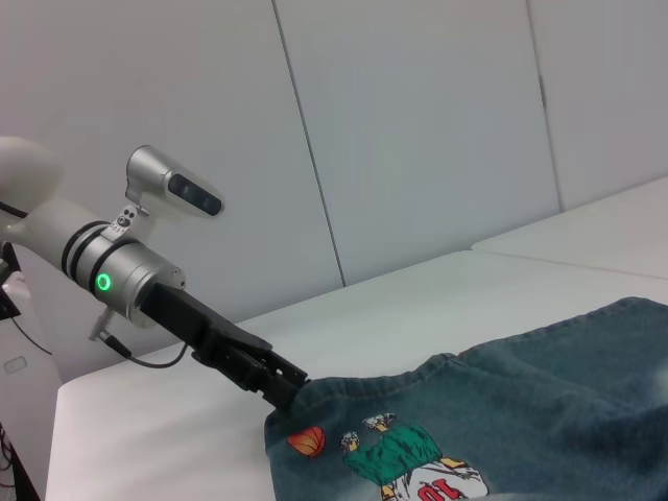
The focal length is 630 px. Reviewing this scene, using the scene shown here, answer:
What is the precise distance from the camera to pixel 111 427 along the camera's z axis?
1.959 feet

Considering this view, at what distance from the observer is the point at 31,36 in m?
0.746

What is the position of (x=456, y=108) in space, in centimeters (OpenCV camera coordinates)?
(17.4, -21.5, 94.7)

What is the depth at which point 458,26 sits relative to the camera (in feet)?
3.041

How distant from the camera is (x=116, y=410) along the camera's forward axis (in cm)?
64.0

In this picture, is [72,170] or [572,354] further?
[72,170]

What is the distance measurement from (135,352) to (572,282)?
1.790 ft

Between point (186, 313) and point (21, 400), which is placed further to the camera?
point (21, 400)

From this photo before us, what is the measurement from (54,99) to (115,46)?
9.7 centimetres

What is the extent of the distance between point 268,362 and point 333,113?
0.489m

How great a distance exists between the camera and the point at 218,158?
0.842 meters

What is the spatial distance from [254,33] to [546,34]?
17.91 inches

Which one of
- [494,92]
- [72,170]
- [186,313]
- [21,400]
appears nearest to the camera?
[186,313]

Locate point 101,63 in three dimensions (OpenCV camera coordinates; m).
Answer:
(-0.290, -0.230, 0.776)

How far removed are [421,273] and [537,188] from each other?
0.275 m

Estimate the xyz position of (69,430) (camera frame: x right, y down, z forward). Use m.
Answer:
(-0.261, 0.172, 0.616)

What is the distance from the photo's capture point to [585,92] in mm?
1017

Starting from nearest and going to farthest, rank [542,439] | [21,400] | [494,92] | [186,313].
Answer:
[542,439]
[186,313]
[494,92]
[21,400]

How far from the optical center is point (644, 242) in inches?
30.18

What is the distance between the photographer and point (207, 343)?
46.9 cm

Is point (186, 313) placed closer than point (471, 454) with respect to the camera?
No

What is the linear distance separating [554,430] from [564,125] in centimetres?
75.3

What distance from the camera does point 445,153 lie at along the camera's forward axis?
95.3 cm
